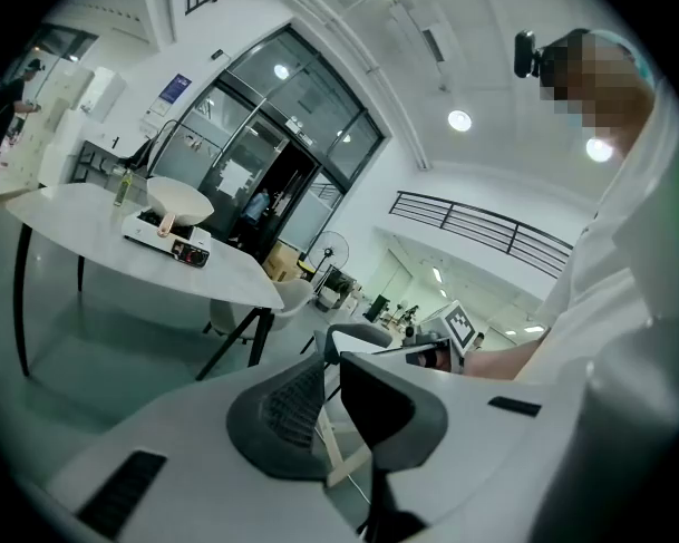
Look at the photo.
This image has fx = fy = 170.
Operator: From the camera, how far is the point at column 465, row 149? Reply in plain English.
Robot: The photo places the point at column 465, row 149 at a depth of 2.3 m.
Operator: How far is the point at column 476, row 297 from where the picture was taken? Reply in plain English.
Robot: Looking through the camera, the point at column 476, row 297 is about 3.4 m away.
Operator: Which has the larger distance to the camera, the point at column 296, row 197 or the point at column 398, row 239? Reply in plain English.
Robot: Of the pair the point at column 296, row 197 and the point at column 398, row 239, the one farther out is the point at column 398, row 239.
